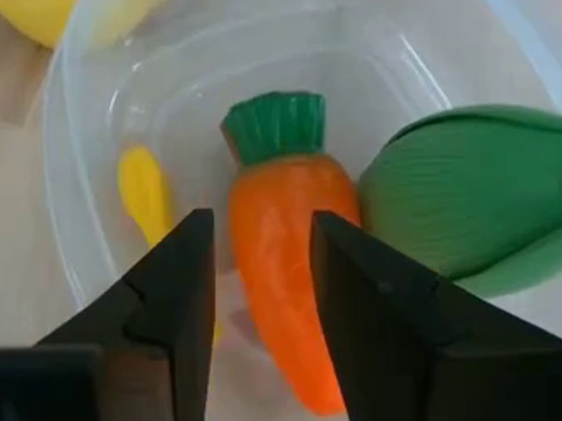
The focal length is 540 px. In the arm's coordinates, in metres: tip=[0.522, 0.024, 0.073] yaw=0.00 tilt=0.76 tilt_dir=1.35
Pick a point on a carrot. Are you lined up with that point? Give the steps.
Carrot: pixel (287, 257)
Spot straight below the gripper: (209, 279)
Gap right in the image: about 0.017 m
Gap up in the image: about 0.002 m
Image right, in the arm's axes = (cos(yaw), sin(yaw)) = (cos(0.00), sin(0.00)) = (1.000, 0.000)
Image up, in the arm's axes = (-sin(yaw), cos(yaw)) = (0.000, 1.000)
Move = gap right * image right + gap up * image up = 0.017 * (1.000, 0.000) + 0.002 * (0.000, 1.000) = (0.017, 0.002) m
New position = tip + move = (0.522, 0.024) + (0.017, 0.002) = (0.539, 0.026) m
Length of the move = sqrt(0.017^2 + 0.002^2) = 0.017 m
Lined up (within 0.02 m)? 0.017 < 0.02, so yes
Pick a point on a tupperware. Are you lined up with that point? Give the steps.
Tupperware: pixel (362, 60)
Spot straight below the gripper: (209, 279)
Gap right in the image: about 0.062 m
Gap up in the image: about 0.088 m
Image right, in the arm's axes = (cos(yaw), sin(yaw)) = (cos(0.00), sin(0.00)) = (1.000, 0.000)
Image up, in the arm's axes = (-sin(yaw), cos(yaw)) = (0.000, 1.000)
Move = gap right * image right + gap up * image up = 0.062 * (1.000, 0.000) + 0.088 * (0.000, 1.000) = (0.062, 0.088) m
New position = tip + move = (0.522, 0.024) + (0.062, 0.088) = (0.584, 0.112) m
Length of the move = sqrt(0.062^2 + 0.088^2) = 0.108 m
Lined up (within 0.02 m)? 0.108 >= 0.02, so no
